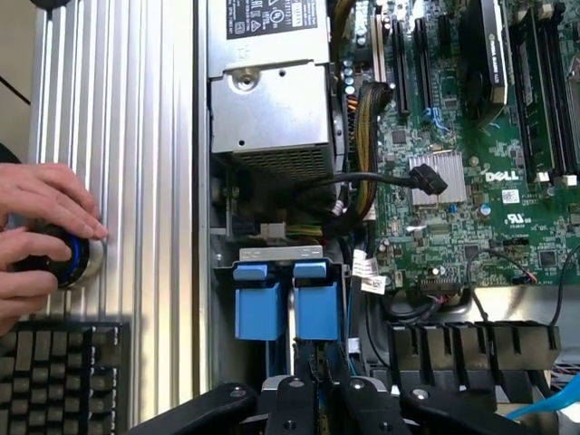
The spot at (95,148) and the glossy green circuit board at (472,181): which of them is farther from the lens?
the spot at (95,148)

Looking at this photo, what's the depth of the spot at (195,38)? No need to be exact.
195mm

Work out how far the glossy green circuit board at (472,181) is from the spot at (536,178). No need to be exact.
47mm

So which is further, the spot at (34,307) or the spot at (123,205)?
the spot at (123,205)

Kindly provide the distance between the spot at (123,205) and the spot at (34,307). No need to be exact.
127mm

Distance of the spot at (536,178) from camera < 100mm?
no

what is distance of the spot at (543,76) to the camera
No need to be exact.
288mm

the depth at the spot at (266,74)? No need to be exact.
191mm

